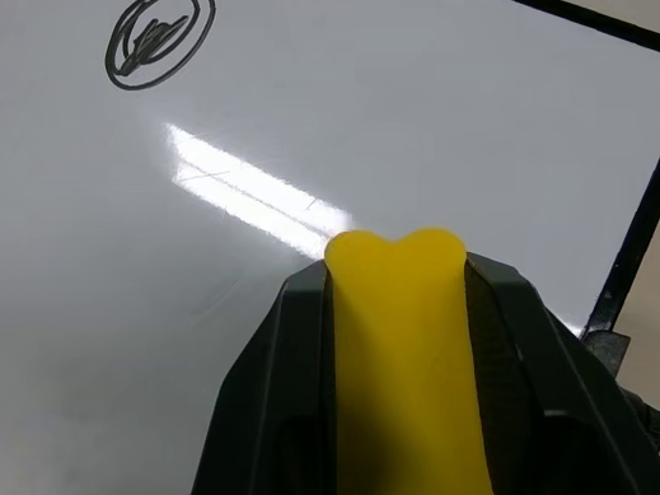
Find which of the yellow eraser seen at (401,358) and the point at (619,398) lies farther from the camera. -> the yellow eraser seen at (401,358)
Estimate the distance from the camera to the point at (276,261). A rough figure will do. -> 124 millimetres
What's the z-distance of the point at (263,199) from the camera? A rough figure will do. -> 128 millimetres
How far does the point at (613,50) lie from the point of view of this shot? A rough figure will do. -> 123 millimetres
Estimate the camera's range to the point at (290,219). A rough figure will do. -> 126 millimetres
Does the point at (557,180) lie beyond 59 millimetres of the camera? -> yes
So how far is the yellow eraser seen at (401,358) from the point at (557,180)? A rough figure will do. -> 64 millimetres
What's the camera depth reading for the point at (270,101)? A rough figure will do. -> 134 millimetres
